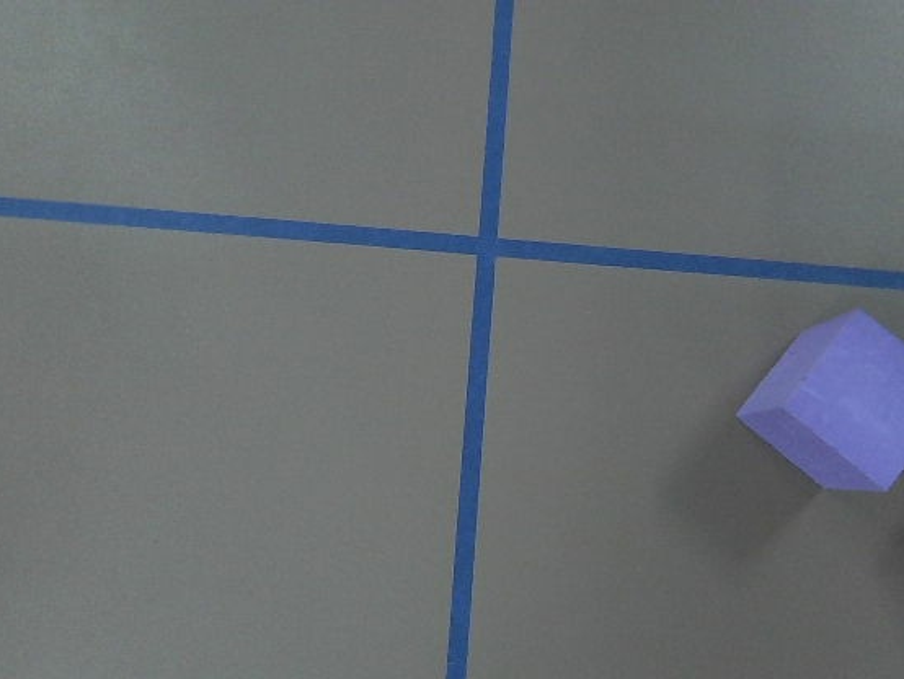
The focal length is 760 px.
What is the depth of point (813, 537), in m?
0.39
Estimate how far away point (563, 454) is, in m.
0.39
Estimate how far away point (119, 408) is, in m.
0.38
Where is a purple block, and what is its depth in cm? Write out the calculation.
Location: (850, 400)
Edges: (799, 466), (900, 342)
Apparent size = sqrt((900 - 799)**2 + (466 - 342)**2) = 160 px
Actual size ~ 7.7 cm
Depth = focal length * actual size / apparent size = 760 * 7.7 / 160 = 36.6 cm
